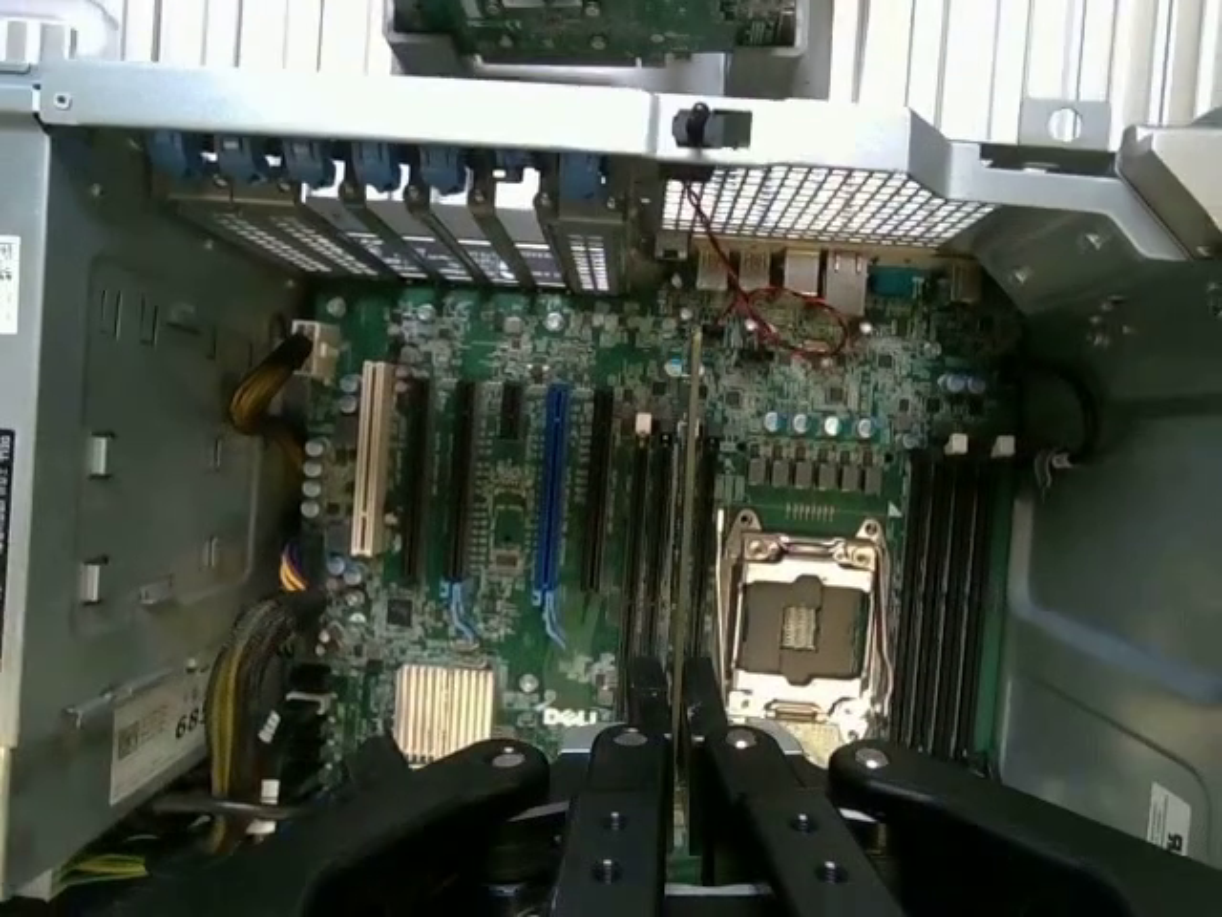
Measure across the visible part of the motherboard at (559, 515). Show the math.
Real span ≈ 27.5 cm
Opposite edges: (302, 526), (907, 502)
Apparent span = √((907 - 302)² + (526 - 502)²) = 605 px
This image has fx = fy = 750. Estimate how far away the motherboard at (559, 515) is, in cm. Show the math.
Depth = focal length · real span / apparent span = 750 · 27.5 / 605 = 34.1 cm
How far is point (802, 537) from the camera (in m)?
0.335
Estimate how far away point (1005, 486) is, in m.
0.335
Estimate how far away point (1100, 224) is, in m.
0.211
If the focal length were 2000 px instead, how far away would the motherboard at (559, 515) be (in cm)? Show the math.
Depth = focal length · real span / apparent span = 2000 · 27.5 / 605 = 90.9 cm
